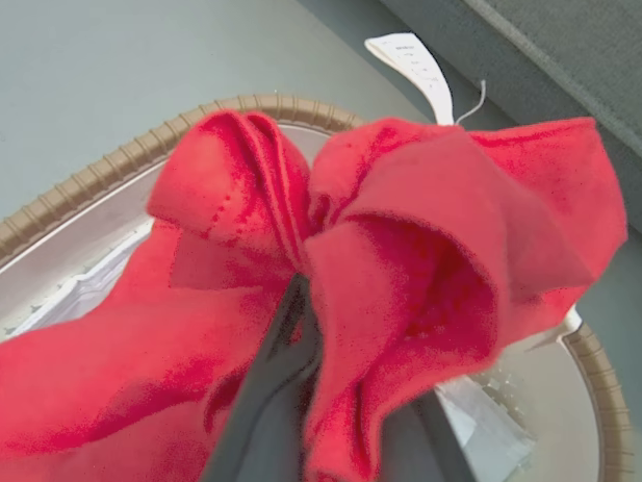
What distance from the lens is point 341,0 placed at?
1.440 feet

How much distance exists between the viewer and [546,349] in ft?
0.724

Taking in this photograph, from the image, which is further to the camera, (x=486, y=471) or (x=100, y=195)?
(x=486, y=471)

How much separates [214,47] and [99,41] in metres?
0.084

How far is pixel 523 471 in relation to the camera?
0.237m

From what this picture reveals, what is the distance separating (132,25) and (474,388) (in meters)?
0.349

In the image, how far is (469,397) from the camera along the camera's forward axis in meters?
0.250

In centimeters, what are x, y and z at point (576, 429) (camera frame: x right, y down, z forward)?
(11.0, 8.1, 21.5)

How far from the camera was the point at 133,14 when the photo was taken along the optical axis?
0.390 metres

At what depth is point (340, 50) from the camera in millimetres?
422

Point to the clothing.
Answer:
(74, 399)

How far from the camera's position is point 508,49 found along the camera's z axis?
0.315 m

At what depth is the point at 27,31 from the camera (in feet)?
1.197

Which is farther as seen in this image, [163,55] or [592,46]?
[163,55]

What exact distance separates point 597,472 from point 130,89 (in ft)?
1.187

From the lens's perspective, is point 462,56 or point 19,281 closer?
point 19,281

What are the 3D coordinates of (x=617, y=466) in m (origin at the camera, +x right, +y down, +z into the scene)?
(0.117, 0.089, 0.195)

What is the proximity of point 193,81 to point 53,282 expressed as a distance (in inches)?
9.10
